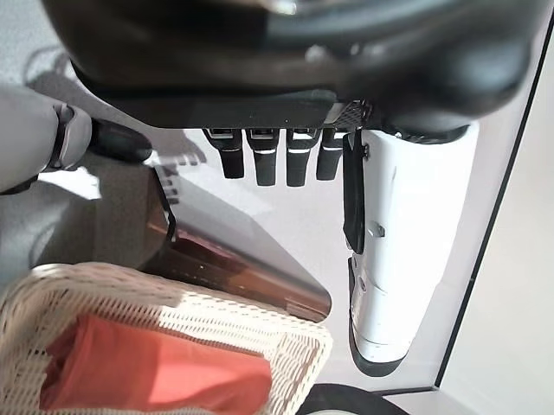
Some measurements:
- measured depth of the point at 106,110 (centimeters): 52.5
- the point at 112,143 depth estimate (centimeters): 51.9
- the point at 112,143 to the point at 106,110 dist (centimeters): 6.6
